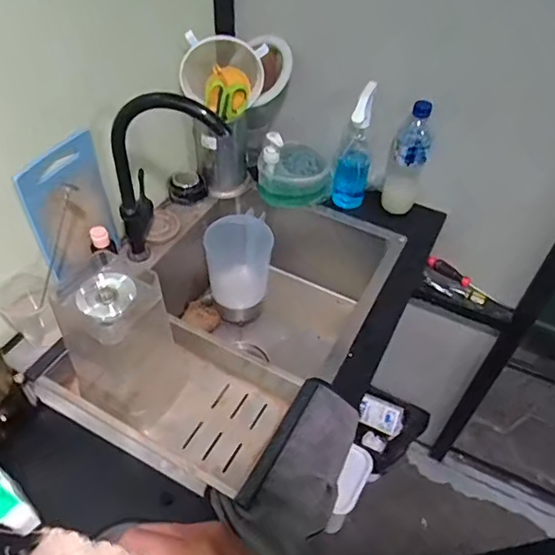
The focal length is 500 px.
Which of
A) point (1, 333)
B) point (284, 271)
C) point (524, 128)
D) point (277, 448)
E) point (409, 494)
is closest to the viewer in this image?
point (277, 448)

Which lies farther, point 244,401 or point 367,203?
point 367,203

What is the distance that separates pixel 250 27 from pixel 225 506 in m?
0.906

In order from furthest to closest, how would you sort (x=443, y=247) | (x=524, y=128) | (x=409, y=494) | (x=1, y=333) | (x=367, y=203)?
(x=409, y=494) > (x=443, y=247) > (x=367, y=203) > (x=524, y=128) > (x=1, y=333)

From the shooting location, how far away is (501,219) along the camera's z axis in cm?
120.9

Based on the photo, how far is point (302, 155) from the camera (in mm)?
1011

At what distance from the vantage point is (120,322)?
2.128 ft

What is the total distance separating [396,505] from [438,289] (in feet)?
3.091

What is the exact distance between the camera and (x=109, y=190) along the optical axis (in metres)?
0.865

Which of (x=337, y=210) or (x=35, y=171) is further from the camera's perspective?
(x=337, y=210)

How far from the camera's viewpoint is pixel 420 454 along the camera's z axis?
1.662m

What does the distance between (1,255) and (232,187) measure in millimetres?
459

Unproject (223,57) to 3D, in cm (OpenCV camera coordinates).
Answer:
(-11.2, -45.8, 105.2)

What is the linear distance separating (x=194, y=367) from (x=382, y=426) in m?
0.840

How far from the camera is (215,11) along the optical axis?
921mm

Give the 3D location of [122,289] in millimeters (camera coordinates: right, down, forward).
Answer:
(-197, 16, 638)

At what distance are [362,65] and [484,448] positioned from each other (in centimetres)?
144.7

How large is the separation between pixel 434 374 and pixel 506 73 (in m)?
0.844

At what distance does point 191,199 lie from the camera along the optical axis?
1002mm

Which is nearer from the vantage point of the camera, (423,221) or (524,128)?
(524,128)

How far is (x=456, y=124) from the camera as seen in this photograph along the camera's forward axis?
1.095 m

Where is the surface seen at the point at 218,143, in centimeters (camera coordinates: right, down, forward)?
(-11.2, -25.5, 96.1)

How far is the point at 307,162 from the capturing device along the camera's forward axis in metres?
1.016
